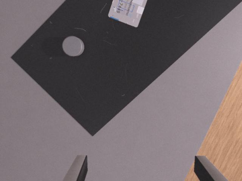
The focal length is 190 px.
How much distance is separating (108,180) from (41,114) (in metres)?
0.185

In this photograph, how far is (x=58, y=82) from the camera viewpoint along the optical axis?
1.126ft

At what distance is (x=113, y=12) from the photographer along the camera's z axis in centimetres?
32.2

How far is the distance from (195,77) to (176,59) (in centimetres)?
4.8

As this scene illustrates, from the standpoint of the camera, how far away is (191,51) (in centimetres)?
33.9

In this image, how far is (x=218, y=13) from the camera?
327 millimetres

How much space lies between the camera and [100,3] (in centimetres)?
32.0

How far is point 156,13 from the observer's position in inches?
12.79

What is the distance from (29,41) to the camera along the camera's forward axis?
329mm

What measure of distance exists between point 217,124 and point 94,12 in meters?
1.180

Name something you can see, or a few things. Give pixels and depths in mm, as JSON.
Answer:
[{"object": "cylinder", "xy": [73, 46], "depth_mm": 310}]

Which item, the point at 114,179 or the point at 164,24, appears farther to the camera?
the point at 114,179

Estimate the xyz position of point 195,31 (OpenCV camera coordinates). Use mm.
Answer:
(129, -104, 331)

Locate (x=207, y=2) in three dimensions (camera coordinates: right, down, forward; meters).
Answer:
(0.147, -0.151, 0.323)

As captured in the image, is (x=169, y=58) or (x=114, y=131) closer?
(x=169, y=58)

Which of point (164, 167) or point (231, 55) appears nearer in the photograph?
point (231, 55)

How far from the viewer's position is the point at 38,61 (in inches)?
13.22

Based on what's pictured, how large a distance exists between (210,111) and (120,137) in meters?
0.180
